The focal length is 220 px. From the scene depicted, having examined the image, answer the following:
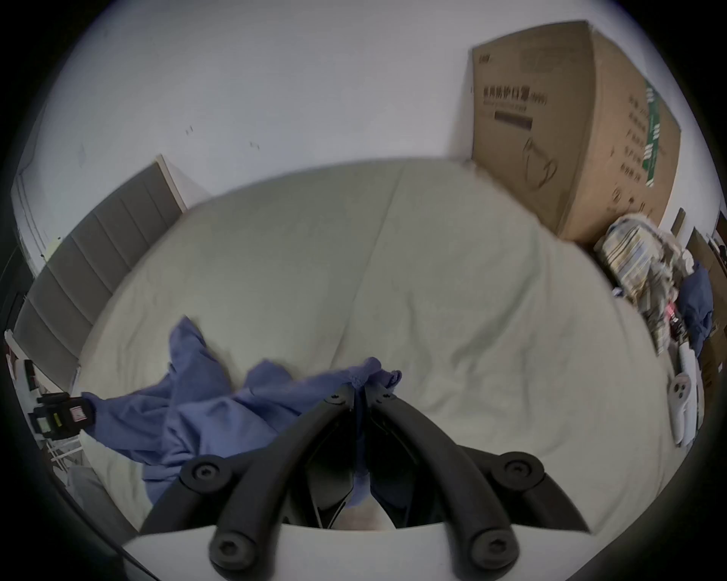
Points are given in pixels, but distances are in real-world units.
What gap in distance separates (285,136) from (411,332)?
92.0cm

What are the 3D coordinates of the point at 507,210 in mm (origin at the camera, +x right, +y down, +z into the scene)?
(338, -190, 408)

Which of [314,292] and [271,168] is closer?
[314,292]

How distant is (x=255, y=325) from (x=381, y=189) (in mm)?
445

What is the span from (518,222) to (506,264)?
168 mm

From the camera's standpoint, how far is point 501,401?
0.171 m

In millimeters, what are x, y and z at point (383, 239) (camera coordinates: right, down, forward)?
(35, -90, 366)

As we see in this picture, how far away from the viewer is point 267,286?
12.79 inches

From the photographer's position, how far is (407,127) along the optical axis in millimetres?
675

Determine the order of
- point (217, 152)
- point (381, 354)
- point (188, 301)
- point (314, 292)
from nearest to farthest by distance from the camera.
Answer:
point (381, 354) → point (314, 292) → point (188, 301) → point (217, 152)

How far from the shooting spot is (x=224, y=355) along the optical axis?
0.811 ft

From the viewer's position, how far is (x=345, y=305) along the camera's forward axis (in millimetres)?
280

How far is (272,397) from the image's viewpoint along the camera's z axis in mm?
188

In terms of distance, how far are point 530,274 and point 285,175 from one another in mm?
922

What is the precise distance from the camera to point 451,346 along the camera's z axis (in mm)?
221

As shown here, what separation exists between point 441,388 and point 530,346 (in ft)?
0.407

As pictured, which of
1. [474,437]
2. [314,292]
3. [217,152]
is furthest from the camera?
[217,152]

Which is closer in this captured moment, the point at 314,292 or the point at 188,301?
the point at 314,292

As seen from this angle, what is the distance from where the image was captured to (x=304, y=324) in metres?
0.267

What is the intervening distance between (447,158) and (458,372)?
2.781ft

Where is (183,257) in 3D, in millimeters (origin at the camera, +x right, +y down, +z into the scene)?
(-509, -94, 463)

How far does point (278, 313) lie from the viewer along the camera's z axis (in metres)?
0.285

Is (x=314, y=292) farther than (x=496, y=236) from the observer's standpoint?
No
